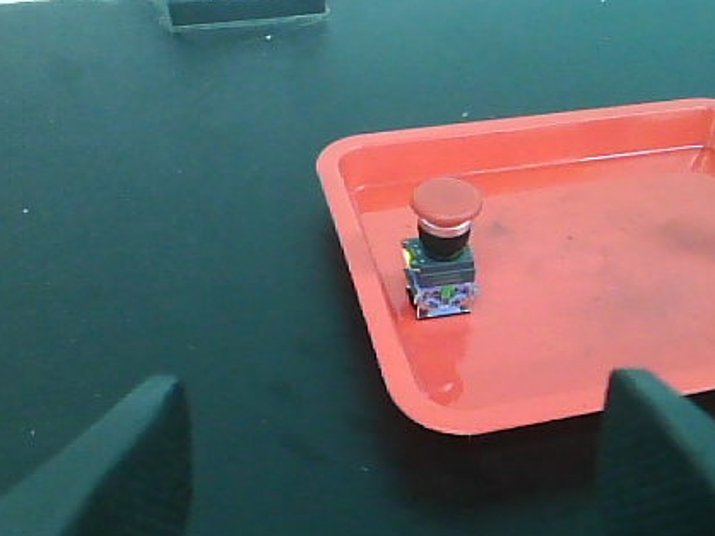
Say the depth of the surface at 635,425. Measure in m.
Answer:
About 0.105 meters.
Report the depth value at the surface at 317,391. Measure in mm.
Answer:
About 446 millimeters.
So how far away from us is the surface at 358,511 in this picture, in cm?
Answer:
About 39.3 centimeters.
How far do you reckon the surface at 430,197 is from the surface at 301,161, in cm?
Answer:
About 19.0 centimeters.
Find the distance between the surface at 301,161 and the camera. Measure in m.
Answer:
About 0.613 meters.
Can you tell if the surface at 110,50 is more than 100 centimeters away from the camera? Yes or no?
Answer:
No.
